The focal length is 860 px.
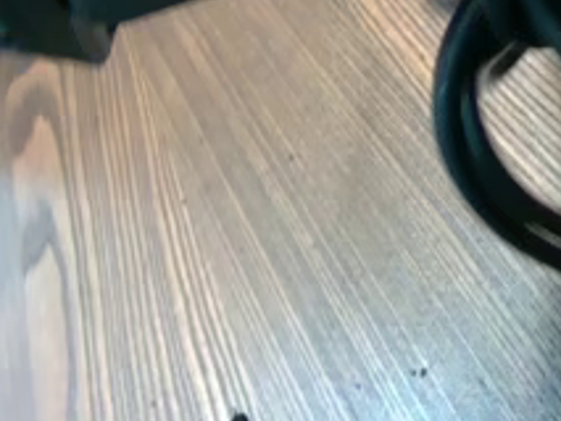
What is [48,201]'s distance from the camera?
1.836 feet

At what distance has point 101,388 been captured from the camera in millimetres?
420

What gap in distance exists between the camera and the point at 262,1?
40.2 cm

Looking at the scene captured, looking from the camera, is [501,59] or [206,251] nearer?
[501,59]

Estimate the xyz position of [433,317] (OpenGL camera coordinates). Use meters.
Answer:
(0.045, -0.031, -0.249)

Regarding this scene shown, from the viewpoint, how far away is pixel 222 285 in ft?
1.170

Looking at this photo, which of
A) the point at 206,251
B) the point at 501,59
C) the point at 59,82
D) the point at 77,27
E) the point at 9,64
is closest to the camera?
the point at 77,27

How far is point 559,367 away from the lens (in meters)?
0.206

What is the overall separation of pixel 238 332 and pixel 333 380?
65mm

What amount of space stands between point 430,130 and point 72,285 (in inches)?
10.63

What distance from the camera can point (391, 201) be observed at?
28.1 centimetres

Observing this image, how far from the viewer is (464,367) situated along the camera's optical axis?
0.234 m

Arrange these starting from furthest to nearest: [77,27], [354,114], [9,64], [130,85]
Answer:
[9,64], [130,85], [354,114], [77,27]

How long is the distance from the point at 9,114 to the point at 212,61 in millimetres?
311

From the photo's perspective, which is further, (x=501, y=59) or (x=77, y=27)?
(x=501, y=59)

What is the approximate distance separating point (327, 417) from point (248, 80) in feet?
0.557

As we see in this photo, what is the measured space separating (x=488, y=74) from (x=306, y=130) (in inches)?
3.80

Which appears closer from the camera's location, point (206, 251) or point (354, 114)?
point (354, 114)

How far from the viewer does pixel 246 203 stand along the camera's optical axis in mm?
359

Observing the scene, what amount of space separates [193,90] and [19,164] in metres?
0.234

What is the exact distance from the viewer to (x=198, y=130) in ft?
1.365

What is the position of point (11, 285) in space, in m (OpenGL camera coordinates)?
(-0.156, -0.044, -0.566)

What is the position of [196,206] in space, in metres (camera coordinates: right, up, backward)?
(-0.035, 0.002, -0.396)
